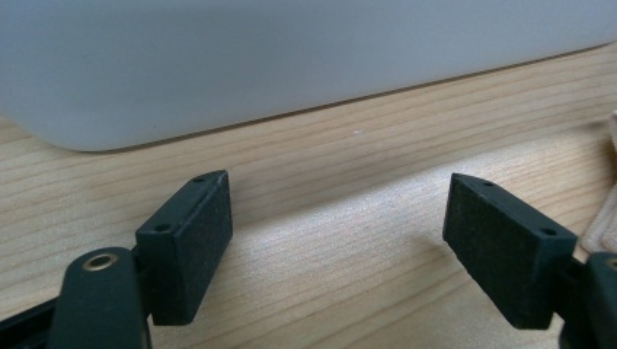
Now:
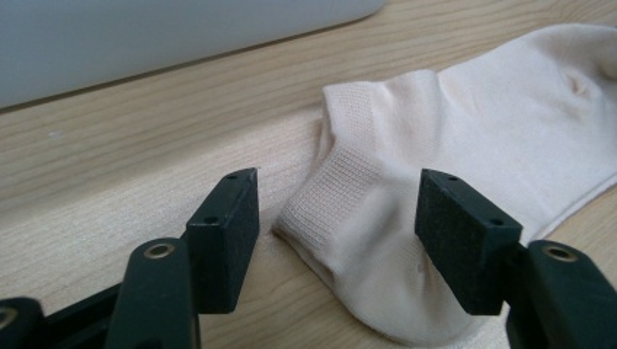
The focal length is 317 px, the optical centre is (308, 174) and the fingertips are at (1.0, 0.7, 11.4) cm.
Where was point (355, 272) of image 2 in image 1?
out of view
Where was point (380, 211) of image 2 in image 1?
out of view
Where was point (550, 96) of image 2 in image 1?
out of view
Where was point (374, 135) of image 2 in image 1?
out of view
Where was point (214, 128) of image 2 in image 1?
[494, 141]
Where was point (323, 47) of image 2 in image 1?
[573, 70]
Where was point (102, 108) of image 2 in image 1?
[390, 113]
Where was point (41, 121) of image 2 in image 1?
[345, 120]
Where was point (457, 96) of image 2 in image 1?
out of view
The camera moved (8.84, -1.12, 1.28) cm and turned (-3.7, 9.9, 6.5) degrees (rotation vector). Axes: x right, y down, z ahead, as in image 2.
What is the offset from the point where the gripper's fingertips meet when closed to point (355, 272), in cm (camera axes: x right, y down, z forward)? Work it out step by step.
Same point in image 1: out of view, so can't triangulate
Estimated depth ≈ 9.1 cm
Right of the camera = (x - centre x) × depth / focal length = (355 - 308) × 9.1 / 317 = 1.3 cm
Down from the camera = (y - centre y) × depth / focal length = (272 - 174) × 9.1 / 317 = 2.8 cm
Offset = (right, down, depth) - fingertips = (1.3, 2.8, 9.1) - (1.0, 0.7, 11.4) = (0.3, 2.1, -2.3) cm
If I closed now, would that point be between the fingertips? maybe
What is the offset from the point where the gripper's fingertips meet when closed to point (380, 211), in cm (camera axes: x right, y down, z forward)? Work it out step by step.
Same point in image 1: out of view, so can't triangulate
Estimated depth ≈ 9.6 cm
Right of the camera = (x - centre x) × depth / focal length = (380 - 308) × 9.6 / 317 = 2.2 cm
Down from the camera = (y - centre y) × depth / focal length = (211 - 174) × 9.6 / 317 = 1.1 cm
Offset = (right, down, depth) - fingertips = (2.2, 1.1, 9.6) - (1.0, 0.7, 11.4) = (1.2, 0.4, -1.8) cm
If I closed now, would that point be between the fingertips? yes
